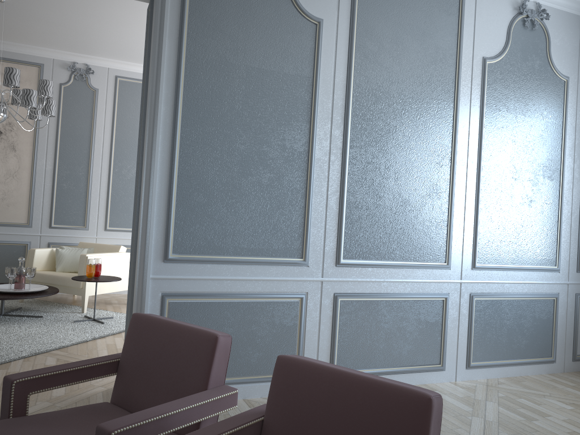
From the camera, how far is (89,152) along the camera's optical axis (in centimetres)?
584

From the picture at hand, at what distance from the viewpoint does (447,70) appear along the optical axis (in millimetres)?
3289

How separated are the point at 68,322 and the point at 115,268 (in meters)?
0.88

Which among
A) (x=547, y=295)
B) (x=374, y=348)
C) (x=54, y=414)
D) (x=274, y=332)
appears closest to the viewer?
(x=54, y=414)

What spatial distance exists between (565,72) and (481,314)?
74.6 inches

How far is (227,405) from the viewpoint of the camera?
152 cm

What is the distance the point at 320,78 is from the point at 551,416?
2.30 meters

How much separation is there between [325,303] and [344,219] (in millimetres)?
506

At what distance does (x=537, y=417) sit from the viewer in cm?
275

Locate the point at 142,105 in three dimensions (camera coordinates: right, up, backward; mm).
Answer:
(-817, 574, -2781)

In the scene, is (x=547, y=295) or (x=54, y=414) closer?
(x=54, y=414)

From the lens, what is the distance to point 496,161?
3.45 m

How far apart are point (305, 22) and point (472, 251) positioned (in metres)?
1.83

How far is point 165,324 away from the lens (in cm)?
170

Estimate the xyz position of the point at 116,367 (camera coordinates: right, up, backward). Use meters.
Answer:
(-0.62, -0.57, -1.79)

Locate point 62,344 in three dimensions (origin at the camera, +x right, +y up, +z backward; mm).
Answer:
(-1629, -967, -3589)

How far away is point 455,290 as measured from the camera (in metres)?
3.32

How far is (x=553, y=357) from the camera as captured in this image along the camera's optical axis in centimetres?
365

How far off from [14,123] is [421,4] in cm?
454

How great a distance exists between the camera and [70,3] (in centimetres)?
432

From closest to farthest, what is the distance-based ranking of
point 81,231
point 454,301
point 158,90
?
point 158,90 → point 454,301 → point 81,231

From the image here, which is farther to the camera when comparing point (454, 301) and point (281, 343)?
point (454, 301)

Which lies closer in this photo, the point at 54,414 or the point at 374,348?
the point at 54,414
